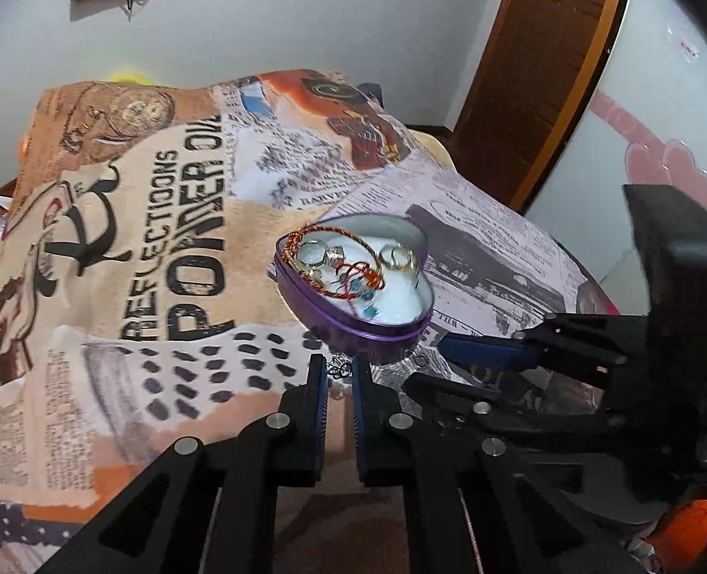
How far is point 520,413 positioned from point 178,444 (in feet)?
0.41

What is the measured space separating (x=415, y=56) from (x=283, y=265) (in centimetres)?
186.7

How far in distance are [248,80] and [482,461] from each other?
0.84 meters

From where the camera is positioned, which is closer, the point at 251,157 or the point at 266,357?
the point at 266,357

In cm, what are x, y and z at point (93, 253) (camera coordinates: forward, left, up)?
(15.1, 18.2, 2.4)

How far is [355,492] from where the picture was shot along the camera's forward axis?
0.355 ft

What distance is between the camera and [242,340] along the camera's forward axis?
0.15m

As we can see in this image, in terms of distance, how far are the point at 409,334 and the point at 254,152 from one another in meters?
0.22

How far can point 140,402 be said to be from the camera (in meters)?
0.10

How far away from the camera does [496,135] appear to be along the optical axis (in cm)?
165.8

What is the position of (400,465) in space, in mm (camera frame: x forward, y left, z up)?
(66, -12, -45)

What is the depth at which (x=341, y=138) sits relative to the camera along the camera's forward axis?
1.160ft

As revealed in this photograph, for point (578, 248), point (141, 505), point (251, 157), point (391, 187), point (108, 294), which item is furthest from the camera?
point (578, 248)

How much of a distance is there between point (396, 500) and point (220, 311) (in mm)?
142

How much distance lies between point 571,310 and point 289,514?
26.4 centimetres

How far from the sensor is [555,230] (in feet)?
3.40

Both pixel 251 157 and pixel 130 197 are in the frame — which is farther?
pixel 251 157

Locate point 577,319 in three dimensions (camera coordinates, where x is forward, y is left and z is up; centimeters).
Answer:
(13.8, -13.1, -1.8)

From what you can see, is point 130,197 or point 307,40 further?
point 307,40

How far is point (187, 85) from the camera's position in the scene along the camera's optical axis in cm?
92.1

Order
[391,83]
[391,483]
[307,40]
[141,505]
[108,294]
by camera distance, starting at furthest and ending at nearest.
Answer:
[391,83] > [307,40] > [108,294] > [391,483] > [141,505]

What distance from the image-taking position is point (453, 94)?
5.814 feet

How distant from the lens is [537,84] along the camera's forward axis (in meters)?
1.24
